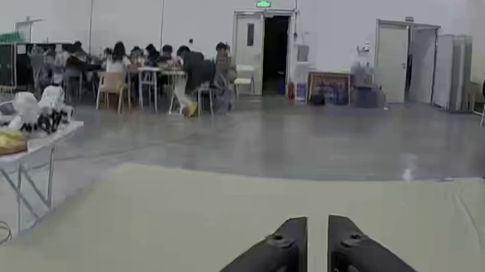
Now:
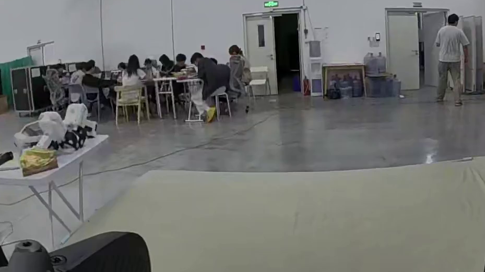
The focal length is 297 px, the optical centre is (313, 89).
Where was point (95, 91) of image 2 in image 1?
[78, 75]
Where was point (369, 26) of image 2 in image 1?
[358, 36]
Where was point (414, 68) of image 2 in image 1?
[400, 81]
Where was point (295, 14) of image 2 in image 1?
[286, 16]
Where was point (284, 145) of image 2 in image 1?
[263, 148]
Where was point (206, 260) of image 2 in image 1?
[172, 264]
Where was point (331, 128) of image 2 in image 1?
[312, 134]
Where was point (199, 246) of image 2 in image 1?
[165, 249]
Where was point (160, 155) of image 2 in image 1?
[137, 146]
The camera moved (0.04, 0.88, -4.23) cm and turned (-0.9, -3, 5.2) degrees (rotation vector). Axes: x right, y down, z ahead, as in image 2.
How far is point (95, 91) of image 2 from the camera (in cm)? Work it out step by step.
Match in image 1: (78, 75)
Lens distortion: too large to triangulate
Depth by eye ≈ 466.2 cm
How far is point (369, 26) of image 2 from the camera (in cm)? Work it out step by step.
Match in image 1: (358, 36)
Lens distortion: small
With the camera's turn undone = (358, 36) rotated by (0.9, 3, -5.2) degrees = (369, 26)
Disparity in x = 369 − 369 = 0 px, too small to triangulate
Depth by eye ≈ 700.2 cm
